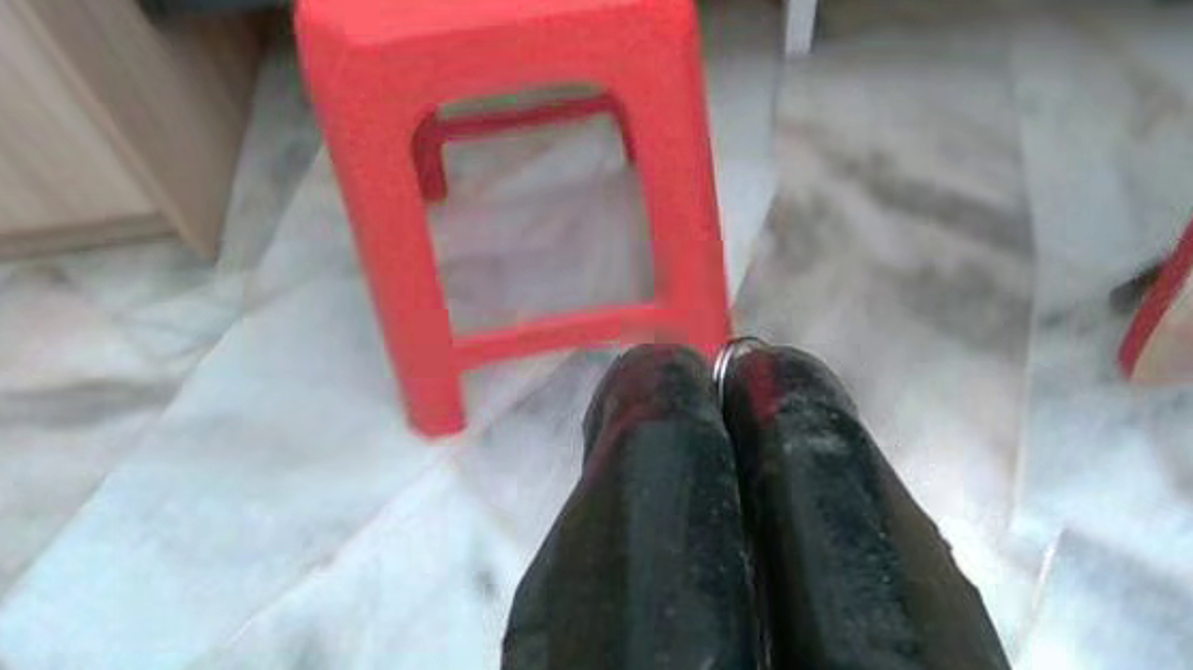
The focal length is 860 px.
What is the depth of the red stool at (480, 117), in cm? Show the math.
Physical span ≈ 27.3 cm
Opposite edges: (333, 161), (699, 52)
Span in pixels = √((699 - 333)² + (161 - 52)²) = 382 px
Distance from the camera = focal length × physical span / span in pixels = 860 × 27.3 / 382 = 61.5 cm
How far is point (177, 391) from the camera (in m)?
0.905
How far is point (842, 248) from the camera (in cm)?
98.6
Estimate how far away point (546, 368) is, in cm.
90.3
